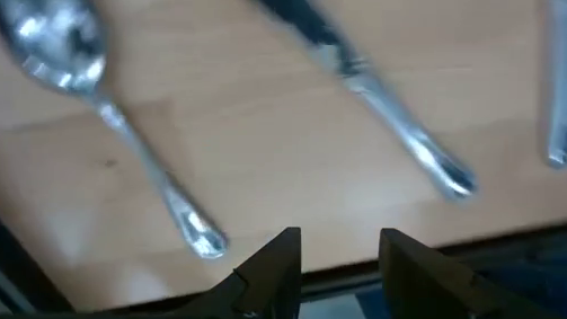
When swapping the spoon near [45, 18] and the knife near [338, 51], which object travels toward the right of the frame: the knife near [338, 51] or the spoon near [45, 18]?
the spoon

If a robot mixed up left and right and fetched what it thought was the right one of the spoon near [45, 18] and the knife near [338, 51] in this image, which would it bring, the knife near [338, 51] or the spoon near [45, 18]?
the spoon

